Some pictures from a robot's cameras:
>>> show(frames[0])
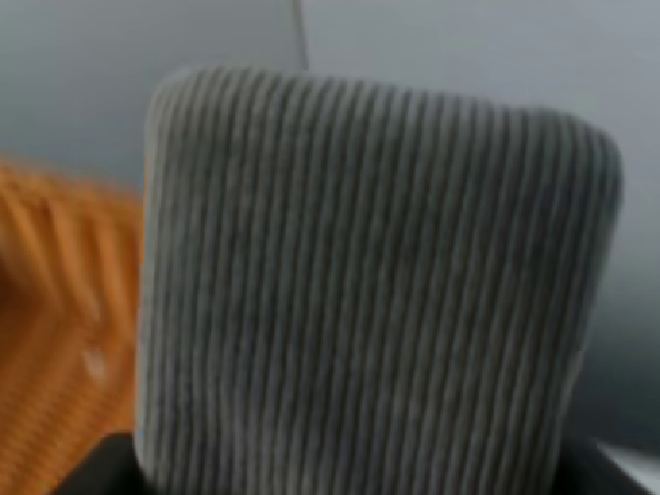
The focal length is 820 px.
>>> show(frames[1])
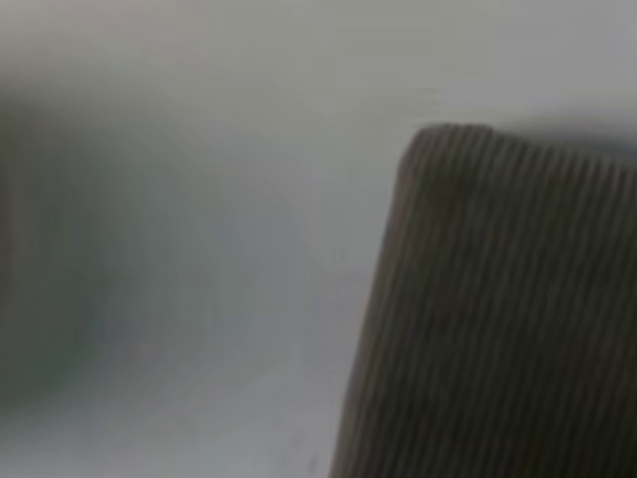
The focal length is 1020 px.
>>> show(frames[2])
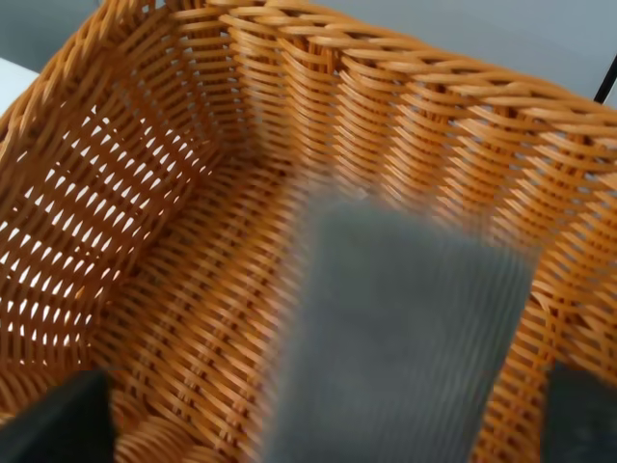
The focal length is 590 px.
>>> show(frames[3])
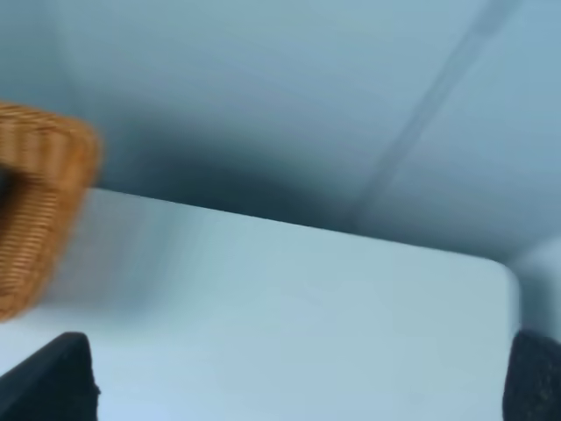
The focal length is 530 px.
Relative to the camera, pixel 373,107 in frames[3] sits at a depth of 48.8 cm.
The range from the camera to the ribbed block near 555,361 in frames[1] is 15.8 cm.
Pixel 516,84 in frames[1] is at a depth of 18.8 cm.
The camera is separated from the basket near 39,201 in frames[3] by 55.8 cm.
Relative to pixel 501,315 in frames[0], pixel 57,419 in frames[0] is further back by 36.7 cm.
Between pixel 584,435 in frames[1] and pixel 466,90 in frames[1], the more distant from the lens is pixel 466,90 in frames[1].
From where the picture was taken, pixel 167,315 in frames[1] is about 20.4 cm away.
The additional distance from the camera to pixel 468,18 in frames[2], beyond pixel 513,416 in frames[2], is 5.6 cm.
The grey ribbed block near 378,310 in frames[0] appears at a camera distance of 8.8 cm.
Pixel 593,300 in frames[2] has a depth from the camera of 25.4 cm.
